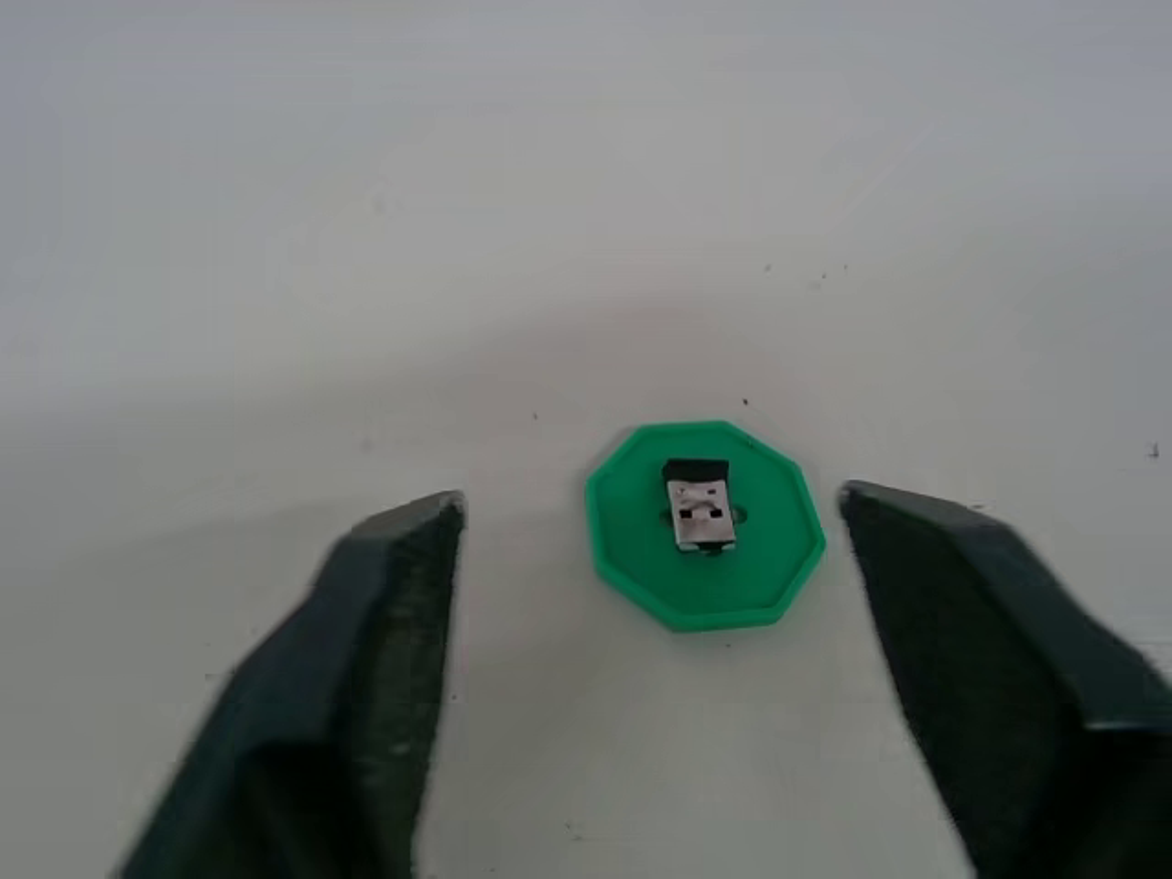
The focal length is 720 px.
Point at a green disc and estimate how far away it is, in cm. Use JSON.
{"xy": [738, 586], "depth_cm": 14.2}
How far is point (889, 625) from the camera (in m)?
0.09
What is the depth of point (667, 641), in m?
0.13
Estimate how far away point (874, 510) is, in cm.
9.0
